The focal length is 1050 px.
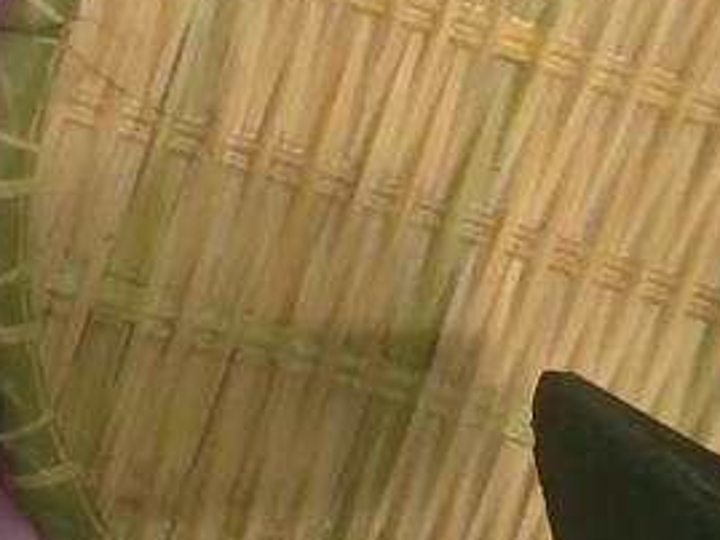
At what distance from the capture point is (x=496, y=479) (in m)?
0.175

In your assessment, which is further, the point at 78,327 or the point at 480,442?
the point at 480,442

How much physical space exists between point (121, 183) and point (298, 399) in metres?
0.044

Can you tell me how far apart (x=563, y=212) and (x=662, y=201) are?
0.016 meters

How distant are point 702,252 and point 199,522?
9.1 centimetres

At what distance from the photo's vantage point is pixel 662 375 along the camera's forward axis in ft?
0.577

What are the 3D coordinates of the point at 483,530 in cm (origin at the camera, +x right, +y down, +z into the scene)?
(2.0, 4.3, 17.7)

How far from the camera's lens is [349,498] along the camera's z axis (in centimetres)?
17.0

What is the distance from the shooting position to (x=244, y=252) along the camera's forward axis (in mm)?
157

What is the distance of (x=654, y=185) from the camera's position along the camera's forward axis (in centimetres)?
16.9

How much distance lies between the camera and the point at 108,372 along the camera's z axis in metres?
0.156

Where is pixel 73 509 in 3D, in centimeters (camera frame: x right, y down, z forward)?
(-4.3, 3.6, 15.4)

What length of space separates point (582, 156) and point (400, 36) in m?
0.035

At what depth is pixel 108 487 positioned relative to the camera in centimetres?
15.9

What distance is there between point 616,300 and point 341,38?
6.1 cm

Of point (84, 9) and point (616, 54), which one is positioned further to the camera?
point (616, 54)

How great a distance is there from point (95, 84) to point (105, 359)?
4.1cm

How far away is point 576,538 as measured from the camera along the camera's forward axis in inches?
5.24

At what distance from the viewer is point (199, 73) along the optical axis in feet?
0.491

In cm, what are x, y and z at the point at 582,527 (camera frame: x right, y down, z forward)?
(2.7, 3.1, 13.1)
